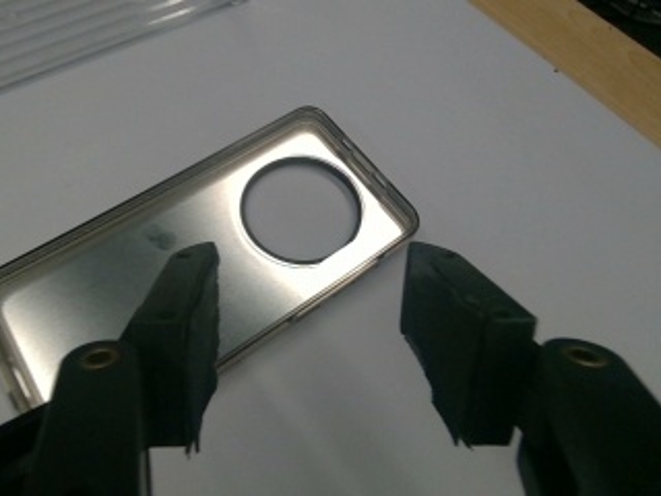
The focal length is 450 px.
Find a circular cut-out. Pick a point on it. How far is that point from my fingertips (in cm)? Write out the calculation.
Where the fingertips would meet: pixel (307, 274), depth ≈ 11.2 cm
Circular cut-out: pixel (300, 205), depth ≈ 20.0 cm
Ahead = object depth − fingertip depth = 20.0 − 11.2 = 8.8 cm
Right of the fingertips ≈ 0.4 cm
Down from the fingertips ≈ -2.5 cm
Distance = √(ahead² + right² + down²) = √(8.8² + 0.4² + (-2.5)²) = 9.2 cm
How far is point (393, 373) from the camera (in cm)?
17.2
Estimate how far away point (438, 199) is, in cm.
20.7
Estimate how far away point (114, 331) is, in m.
0.171
